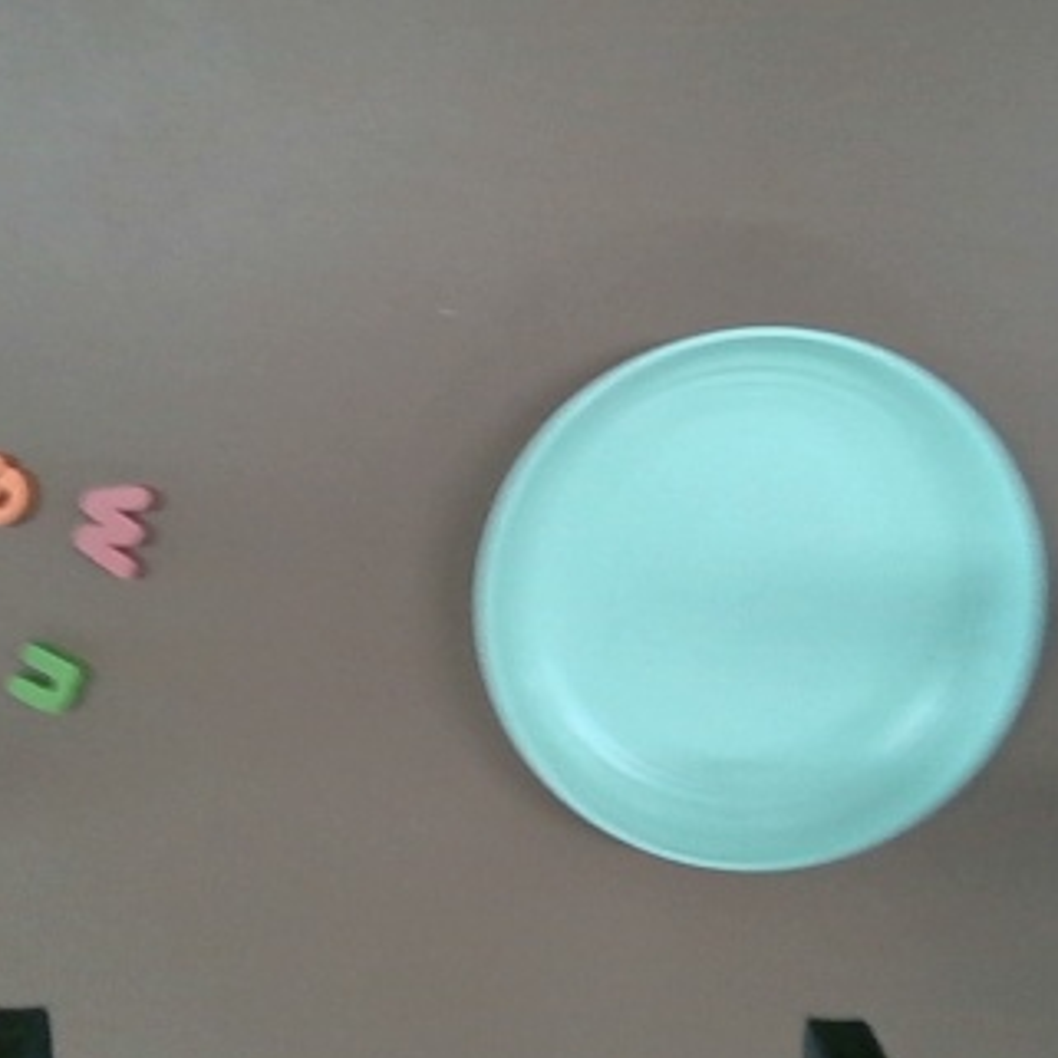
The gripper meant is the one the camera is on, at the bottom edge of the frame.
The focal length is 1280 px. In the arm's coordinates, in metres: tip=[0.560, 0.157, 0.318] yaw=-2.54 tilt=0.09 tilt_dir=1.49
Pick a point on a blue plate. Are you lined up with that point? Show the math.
Blue plate: at (759, 594)
Spot straight below the gripper: (531, 588)
Gap right in the image ≈ 0.083 m
Gap up in the image ≈ -0.004 m
Image right, in the arm's axes = (cos(yaw), sin(yaw)) = (cos(-2.54), sin(-2.54)) = (-0.824, -0.566)
Image up, in the arm's axes = (-sin(yaw), cos(yaw)) = (0.566, -0.824)
Move = gap right × image right + gap up × image up = 0.083 × (-0.824, -0.566) + (-0.004) × (0.566, -0.824) = (-0.071, -0.044) m
New position = tip + move = (0.560, 0.157) + (-0.071, -0.044) = (0.489, 0.113) m
Distance to move = √((-0.071)² + (-0.044)²) = 0.084 m
Lined up (within 0.02 m)? 0.084 ≥ 0.02, so no
